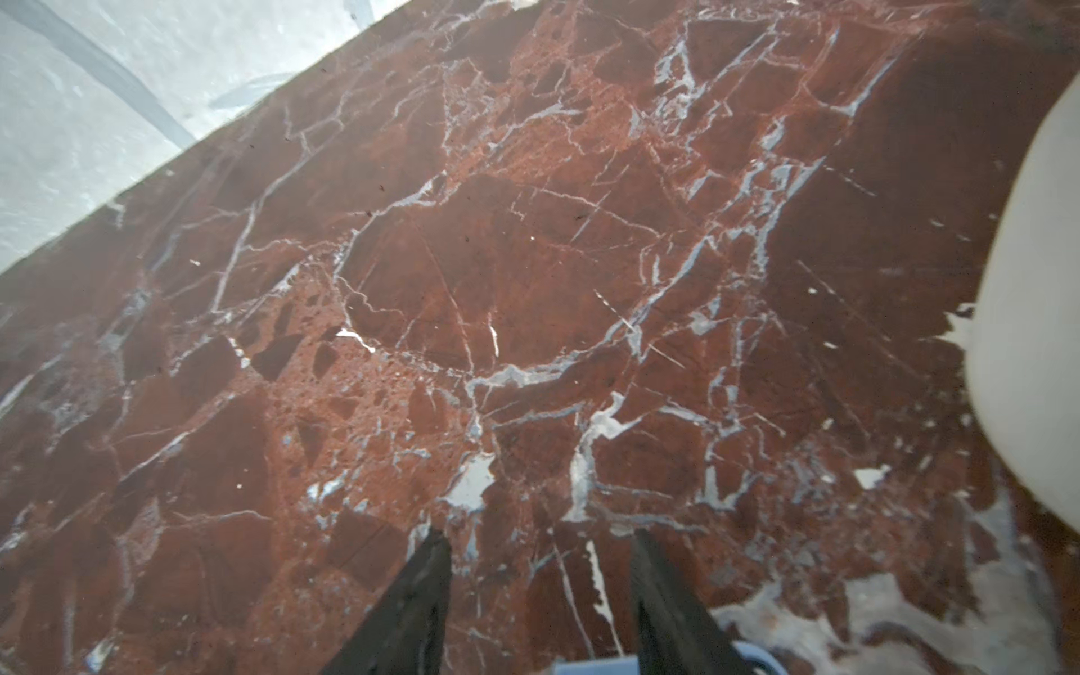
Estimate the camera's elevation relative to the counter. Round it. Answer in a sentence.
It's 13 cm up.
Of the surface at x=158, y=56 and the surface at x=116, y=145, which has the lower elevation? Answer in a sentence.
It's the surface at x=116, y=145.
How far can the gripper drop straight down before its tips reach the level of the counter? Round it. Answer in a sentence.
The tips are 3 cm up.
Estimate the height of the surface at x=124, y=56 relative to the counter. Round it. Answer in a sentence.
It's 6 cm up.
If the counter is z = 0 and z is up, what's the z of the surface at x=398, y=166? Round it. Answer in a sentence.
It's 0 cm up.
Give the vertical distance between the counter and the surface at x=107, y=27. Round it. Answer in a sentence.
Its height is 7 cm.
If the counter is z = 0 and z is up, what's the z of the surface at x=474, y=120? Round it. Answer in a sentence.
It's 0 cm up.
